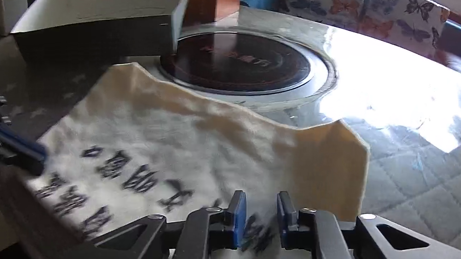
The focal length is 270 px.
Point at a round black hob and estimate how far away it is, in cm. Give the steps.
Position in the image: (241, 63)
Opposite edges: (160, 60), (310, 66)
Size in the image = sqrt((310 - 160)^2 + (66 - 60)^2) = 150 px
Real size: about 21.9 cm
Depth = focal length * real size / size in the image = 270 * 21.9 / 150 = 39.4 cm
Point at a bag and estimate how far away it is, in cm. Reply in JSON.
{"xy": [191, 138], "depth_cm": 20.7}
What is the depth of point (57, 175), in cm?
15.8
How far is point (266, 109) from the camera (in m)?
0.28
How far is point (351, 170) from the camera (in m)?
0.17
